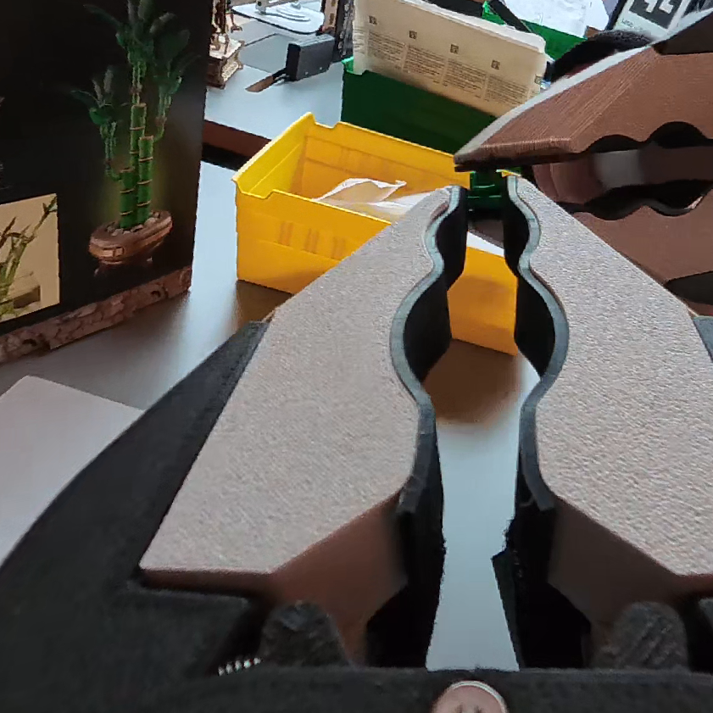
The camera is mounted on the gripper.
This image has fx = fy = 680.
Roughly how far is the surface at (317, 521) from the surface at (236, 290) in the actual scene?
Roughly 573 mm in a straight line.
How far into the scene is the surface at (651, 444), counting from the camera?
Depth: 74 mm.
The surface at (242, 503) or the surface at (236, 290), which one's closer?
The surface at (242, 503).
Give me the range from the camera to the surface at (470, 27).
Estimated at 759 mm.
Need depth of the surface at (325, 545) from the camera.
72 mm or so.
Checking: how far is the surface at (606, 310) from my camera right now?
92 mm or so.
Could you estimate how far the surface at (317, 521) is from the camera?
74 mm from the camera.
